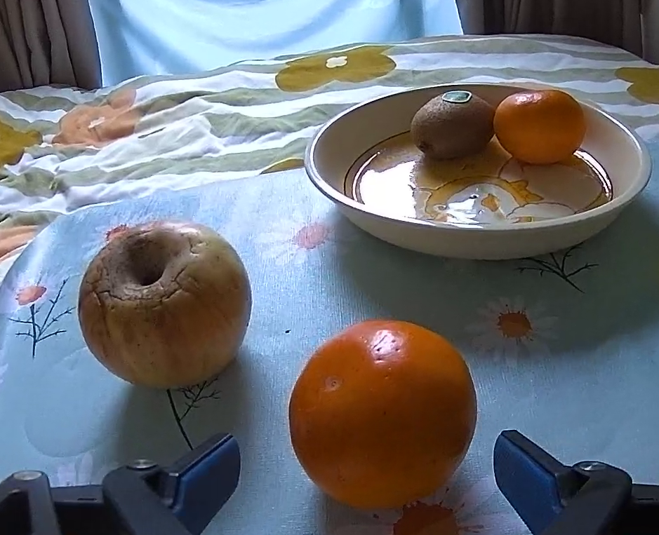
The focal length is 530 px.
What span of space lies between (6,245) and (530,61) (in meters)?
1.106

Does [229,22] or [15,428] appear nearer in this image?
[15,428]

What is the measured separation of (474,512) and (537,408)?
0.050 metres

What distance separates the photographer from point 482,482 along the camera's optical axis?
162mm

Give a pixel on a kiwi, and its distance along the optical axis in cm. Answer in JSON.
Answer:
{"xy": [451, 125], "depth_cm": 31.2}

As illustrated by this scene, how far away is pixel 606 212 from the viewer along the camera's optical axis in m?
0.212

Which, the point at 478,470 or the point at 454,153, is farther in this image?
the point at 454,153

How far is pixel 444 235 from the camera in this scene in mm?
224

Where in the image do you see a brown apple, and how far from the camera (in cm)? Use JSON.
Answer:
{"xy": [163, 302], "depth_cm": 18.5}

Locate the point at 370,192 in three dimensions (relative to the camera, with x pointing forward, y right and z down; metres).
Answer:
(0.309, 0.024, -0.045)

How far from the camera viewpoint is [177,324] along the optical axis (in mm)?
185

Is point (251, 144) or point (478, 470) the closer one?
point (478, 470)

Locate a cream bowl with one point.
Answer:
[622,188]

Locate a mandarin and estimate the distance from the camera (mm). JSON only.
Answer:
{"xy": [541, 125], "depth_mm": 282}

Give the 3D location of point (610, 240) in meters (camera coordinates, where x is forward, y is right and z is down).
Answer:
(0.250, 0.149, -0.017)

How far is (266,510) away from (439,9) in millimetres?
1626

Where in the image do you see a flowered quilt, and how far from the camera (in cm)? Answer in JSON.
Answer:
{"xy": [25, 153], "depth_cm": 103.8}

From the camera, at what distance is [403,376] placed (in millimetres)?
129

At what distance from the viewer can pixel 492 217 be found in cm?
27.2

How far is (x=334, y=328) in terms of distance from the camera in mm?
233

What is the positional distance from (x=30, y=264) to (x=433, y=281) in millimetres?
272

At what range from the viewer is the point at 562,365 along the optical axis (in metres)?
0.194
